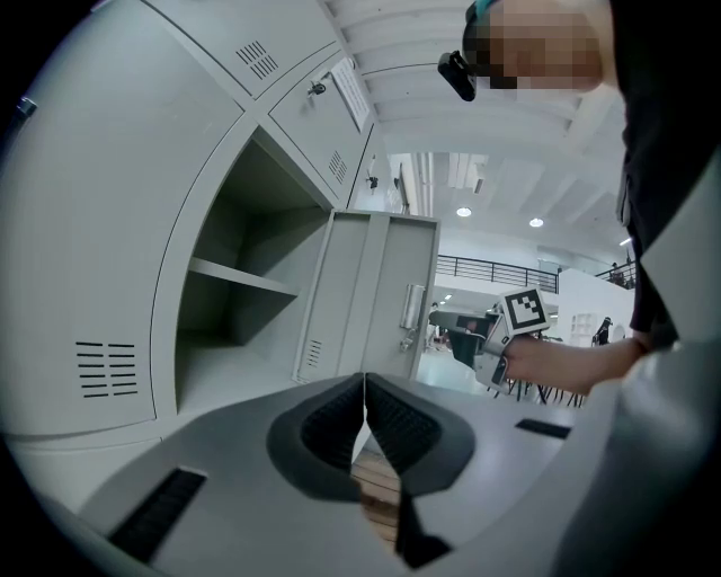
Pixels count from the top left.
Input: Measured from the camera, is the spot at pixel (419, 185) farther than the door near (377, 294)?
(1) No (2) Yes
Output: 2
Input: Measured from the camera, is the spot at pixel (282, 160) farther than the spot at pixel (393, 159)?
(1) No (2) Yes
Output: 1
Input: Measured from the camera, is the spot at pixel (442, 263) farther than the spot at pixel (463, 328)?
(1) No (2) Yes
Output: 2
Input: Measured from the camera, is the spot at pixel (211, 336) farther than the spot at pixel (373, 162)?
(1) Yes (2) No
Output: 2
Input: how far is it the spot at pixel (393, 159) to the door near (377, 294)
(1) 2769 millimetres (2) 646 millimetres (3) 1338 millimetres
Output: 1
